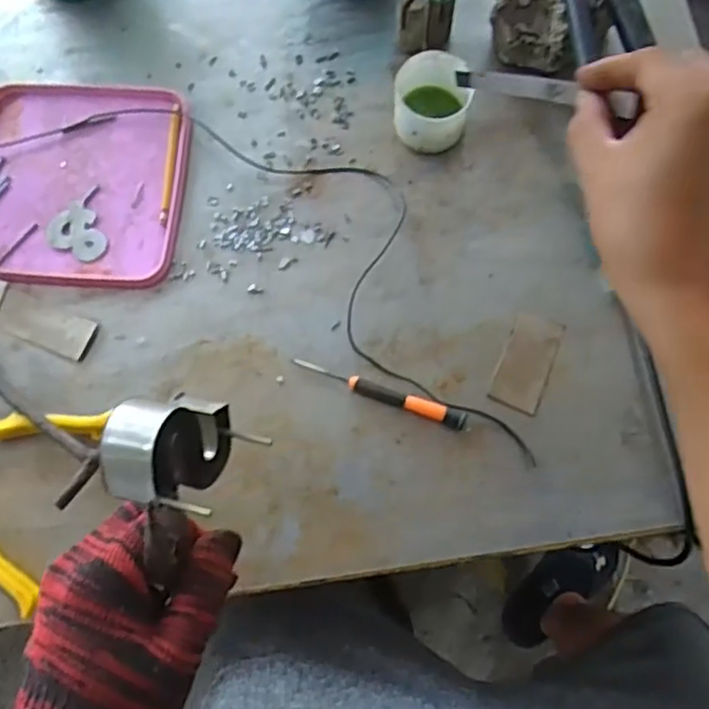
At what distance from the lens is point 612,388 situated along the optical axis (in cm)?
54.9

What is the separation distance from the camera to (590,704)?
566mm

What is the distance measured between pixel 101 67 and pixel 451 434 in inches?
18.21

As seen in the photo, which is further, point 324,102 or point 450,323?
point 324,102

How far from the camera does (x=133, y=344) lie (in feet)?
1.854

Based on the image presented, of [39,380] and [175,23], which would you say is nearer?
[39,380]

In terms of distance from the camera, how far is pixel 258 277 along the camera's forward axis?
58.3 cm

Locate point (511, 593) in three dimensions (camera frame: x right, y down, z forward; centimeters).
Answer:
(27.5, 41.8, 120.1)

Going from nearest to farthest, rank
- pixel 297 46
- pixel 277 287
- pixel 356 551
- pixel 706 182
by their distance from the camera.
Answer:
1. pixel 706 182
2. pixel 356 551
3. pixel 277 287
4. pixel 297 46

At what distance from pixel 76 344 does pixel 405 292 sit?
0.275 m

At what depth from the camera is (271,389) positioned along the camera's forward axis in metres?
0.552

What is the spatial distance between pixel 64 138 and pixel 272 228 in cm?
20.9

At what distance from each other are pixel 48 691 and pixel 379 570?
0.266m

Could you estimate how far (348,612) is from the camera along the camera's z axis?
22.59 inches

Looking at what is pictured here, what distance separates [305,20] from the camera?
649 millimetres

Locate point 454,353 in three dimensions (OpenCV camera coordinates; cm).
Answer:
(8.2, -0.1, 56.1)

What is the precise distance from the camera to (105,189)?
60.3cm

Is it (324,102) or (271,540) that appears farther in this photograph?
(324,102)

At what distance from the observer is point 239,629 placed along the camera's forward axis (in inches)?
21.32

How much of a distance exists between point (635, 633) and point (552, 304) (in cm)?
34.8

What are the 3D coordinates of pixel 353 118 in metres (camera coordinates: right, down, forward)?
(-0.001, -0.212, 0.617)

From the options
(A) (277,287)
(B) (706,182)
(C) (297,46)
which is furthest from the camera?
(C) (297,46)

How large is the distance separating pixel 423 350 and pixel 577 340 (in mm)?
125
